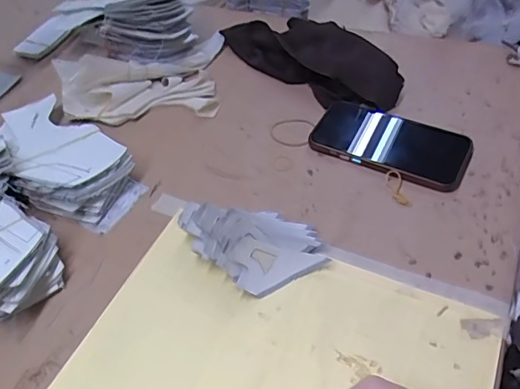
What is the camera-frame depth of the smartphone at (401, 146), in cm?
52.1
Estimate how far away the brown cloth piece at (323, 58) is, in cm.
62.2
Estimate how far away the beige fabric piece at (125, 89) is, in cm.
59.6
